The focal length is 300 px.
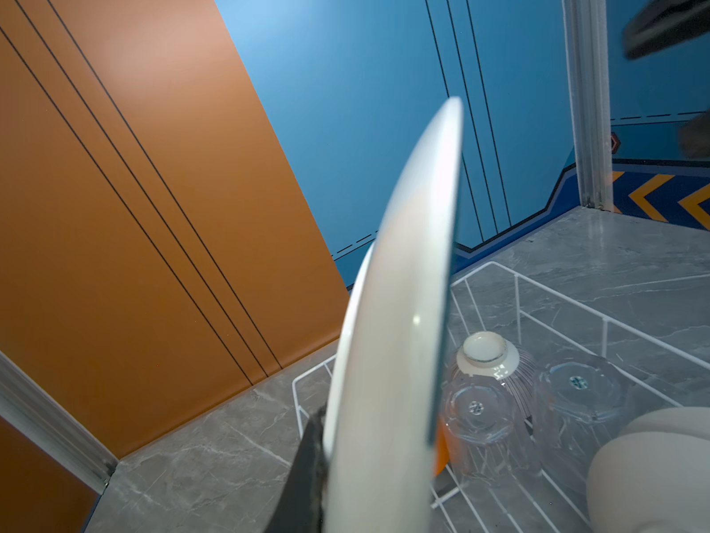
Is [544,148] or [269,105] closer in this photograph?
[269,105]

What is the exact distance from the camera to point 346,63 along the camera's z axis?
1.651 ft

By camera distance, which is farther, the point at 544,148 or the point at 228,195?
the point at 544,148

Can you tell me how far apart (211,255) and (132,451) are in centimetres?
45.6

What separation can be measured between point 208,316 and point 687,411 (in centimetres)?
62.8

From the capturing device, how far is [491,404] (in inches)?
10.98

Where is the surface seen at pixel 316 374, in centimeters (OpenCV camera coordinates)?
(-7.7, 19.4, 57.5)

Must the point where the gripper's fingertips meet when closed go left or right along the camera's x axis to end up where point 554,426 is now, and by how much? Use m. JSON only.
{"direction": "right", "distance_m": 0.174}

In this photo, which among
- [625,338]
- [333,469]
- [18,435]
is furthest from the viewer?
[18,435]

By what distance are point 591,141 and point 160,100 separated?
0.823 m

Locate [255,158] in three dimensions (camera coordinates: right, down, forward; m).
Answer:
(-0.176, -0.177, 0.512)

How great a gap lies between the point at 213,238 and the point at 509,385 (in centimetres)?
50.4

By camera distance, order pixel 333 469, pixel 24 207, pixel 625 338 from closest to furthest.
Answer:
pixel 333 469 < pixel 625 338 < pixel 24 207

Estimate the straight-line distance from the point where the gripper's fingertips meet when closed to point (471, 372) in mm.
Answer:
310

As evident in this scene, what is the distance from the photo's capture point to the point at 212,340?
598 mm

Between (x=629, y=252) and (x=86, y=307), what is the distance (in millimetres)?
945

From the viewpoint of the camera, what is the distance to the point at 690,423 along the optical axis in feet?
0.633

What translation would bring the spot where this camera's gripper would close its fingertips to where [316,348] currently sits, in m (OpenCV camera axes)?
(-0.083, 0.121, 0.571)

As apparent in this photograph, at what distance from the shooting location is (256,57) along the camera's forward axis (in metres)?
0.465

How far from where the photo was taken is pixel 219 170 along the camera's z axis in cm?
50.3

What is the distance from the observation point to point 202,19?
1.414 ft

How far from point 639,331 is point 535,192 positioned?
1.236 feet

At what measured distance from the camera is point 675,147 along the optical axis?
1.796ft

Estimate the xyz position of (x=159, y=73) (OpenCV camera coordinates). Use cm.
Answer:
(-29.9, -27.6, 43.7)

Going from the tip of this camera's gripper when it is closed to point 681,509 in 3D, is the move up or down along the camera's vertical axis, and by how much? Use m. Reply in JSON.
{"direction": "down", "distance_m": 0.075}

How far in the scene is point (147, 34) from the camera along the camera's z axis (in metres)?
0.419

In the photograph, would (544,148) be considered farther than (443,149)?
Yes
